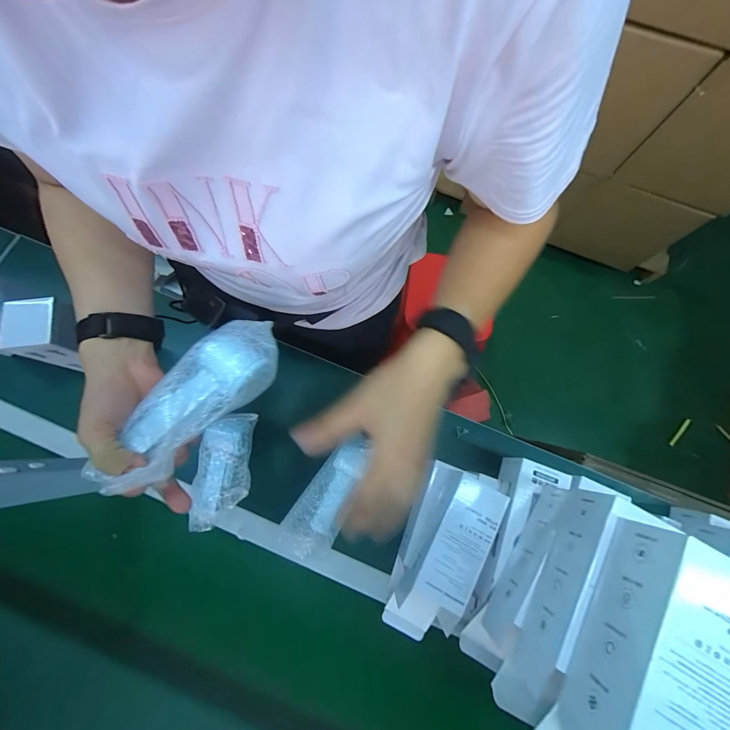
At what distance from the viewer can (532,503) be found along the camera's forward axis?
447mm

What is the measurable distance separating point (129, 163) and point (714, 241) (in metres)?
2.39

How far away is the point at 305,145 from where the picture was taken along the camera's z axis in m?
0.17

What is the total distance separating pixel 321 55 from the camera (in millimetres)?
150

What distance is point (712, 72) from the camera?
2.488 feet

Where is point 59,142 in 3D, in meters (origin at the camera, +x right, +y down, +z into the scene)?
(-0.179, -0.131, 0.191)

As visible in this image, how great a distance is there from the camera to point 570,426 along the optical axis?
1323 millimetres

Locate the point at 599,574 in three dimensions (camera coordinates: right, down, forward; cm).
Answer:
(21.3, 19.0, 29.6)

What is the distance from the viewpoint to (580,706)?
0.840ft

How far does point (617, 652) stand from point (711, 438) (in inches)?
60.10

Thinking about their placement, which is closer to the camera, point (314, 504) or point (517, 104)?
point (517, 104)

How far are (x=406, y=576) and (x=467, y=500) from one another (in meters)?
0.14

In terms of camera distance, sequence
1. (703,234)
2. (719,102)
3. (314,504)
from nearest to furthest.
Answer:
(314,504) → (719,102) → (703,234)

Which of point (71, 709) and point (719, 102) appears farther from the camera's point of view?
point (719, 102)

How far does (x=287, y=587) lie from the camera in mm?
961

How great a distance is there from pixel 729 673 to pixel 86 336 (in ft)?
1.87

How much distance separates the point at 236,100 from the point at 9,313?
0.54 meters

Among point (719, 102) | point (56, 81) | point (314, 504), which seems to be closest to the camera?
point (56, 81)

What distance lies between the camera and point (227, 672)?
0.75m

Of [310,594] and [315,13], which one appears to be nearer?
[315,13]

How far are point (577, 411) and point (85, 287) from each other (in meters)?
1.57

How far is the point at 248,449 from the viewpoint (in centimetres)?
54.3

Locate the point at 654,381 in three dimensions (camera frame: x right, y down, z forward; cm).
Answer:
(121.2, 7.0, 136.6)
